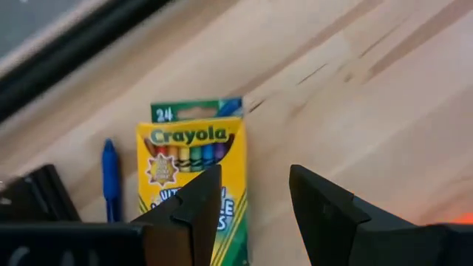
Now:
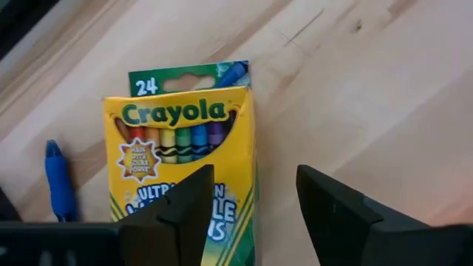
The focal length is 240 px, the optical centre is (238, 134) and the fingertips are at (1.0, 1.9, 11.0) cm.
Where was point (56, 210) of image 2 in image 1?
[106, 195]
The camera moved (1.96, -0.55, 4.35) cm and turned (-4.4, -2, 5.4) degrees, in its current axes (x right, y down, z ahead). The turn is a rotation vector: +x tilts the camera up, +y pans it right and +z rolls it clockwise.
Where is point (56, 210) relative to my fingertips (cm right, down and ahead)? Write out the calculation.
Match in image 1: (106, 195)
Lens distortion: small
With the camera's turn undone = (106, 195) rotated by (4.4, 2, -5.4) degrees = (124, 186)
Parallax in x = 124 - 56 = 68 px
Pixels from centre = 124 - 238 = -114 px
Depth = (focal length * move right - pixels from centre * move ahead) / parallax = (240 * 1.96 - (-114) * 4.35) / 68 = (470.4 - (-495.9)) / 68 = 966.3 / 68 = 14.2 cm
Right of the camera: about -10.9 cm
Down from the camera: about 4.6 cm
From the fingertips = (right, down, depth) - fingertips = (-10.9, 4.6, 14.2) - (1.0, 1.9, 11.0) = (-11.9, 2.7, 3.2) cm
Would closing now pinch that exact spot? no
